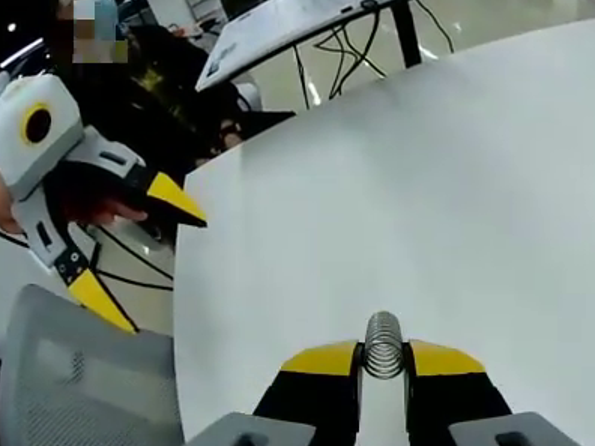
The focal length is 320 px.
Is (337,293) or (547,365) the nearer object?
(547,365)

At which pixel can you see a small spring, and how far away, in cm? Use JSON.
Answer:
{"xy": [383, 346], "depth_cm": 11.1}

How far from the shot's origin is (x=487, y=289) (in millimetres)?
198

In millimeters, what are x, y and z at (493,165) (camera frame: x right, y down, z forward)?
(185, -55, 258)

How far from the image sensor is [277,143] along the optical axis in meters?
0.437

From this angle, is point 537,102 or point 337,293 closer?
point 337,293

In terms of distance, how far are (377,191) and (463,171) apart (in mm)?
87

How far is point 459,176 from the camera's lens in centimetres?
27.1

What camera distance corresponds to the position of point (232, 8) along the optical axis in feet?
14.168

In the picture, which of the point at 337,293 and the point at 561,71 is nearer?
the point at 337,293

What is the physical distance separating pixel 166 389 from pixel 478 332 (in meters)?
0.294

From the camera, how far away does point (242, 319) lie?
0.920 feet

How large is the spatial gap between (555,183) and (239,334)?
12.53 inches

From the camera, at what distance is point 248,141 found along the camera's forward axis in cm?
47.5

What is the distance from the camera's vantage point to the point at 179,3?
418.3 cm

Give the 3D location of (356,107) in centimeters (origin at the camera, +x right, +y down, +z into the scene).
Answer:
(7.8, -16.1, 41.5)

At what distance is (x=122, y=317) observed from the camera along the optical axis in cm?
16.3

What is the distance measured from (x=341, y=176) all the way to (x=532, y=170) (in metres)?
0.199
